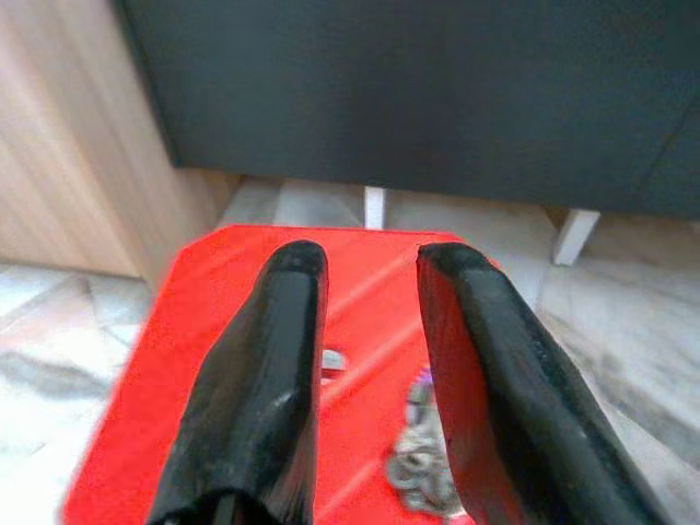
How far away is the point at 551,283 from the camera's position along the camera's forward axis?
872mm

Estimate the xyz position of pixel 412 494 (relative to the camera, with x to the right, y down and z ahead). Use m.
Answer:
(0.032, 0.119, 0.220)

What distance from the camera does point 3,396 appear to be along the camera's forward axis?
2.391ft

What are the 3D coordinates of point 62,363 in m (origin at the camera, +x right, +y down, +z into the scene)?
(-0.502, 0.186, 0.768)

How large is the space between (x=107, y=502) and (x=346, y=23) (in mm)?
558

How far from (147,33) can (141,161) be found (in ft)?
0.639

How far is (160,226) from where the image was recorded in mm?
781

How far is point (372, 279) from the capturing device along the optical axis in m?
0.328

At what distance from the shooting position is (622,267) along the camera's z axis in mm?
899

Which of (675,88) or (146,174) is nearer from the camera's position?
(675,88)

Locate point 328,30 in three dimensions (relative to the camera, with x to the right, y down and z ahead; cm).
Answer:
(-2.6, -29.8, 57.2)

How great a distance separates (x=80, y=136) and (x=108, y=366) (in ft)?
1.313

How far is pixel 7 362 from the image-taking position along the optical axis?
0.771 meters

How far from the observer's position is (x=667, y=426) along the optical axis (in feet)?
2.247

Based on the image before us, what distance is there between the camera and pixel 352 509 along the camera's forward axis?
0.220 m

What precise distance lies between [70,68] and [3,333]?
541 millimetres

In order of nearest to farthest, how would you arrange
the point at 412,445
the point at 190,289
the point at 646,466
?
the point at 412,445 < the point at 190,289 < the point at 646,466

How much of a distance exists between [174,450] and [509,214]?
3.378 ft

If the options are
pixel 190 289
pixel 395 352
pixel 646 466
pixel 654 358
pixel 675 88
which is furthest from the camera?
pixel 654 358

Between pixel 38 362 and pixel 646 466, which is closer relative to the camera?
pixel 646 466

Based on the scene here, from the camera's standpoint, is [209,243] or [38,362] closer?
[209,243]

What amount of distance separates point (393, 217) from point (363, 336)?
0.734 meters

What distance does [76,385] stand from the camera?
740mm
